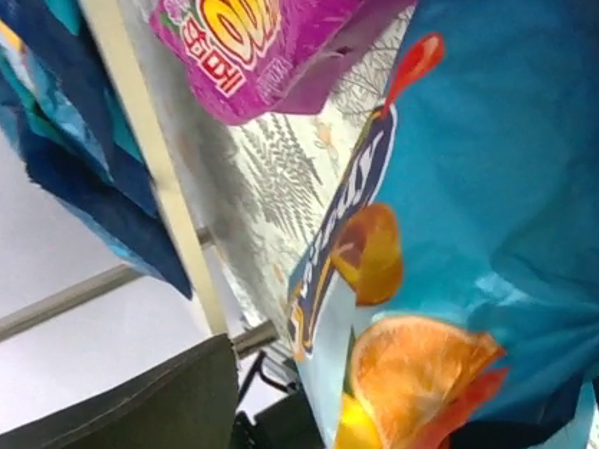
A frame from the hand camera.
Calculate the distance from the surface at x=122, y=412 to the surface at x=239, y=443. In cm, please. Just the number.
46.9
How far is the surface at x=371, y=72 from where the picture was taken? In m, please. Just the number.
0.244
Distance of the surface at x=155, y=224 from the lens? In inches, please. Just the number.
20.1
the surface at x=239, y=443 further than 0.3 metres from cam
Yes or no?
Yes
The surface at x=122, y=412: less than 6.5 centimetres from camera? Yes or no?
No
